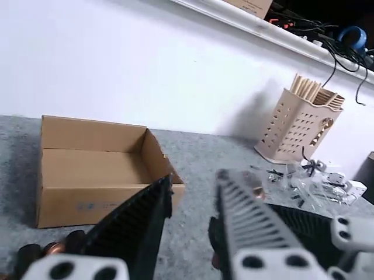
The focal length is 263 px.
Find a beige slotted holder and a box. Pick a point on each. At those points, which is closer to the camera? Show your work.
Beige slotted holder: pixel (304, 125), depth ≈ 60.7 cm
Box: pixel (93, 169), depth ≈ 36.9 cm
Comparison: 36.9 < 60.7
Answer: box
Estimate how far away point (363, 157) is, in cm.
102.9
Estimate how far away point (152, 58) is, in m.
0.479
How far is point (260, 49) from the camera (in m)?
0.580
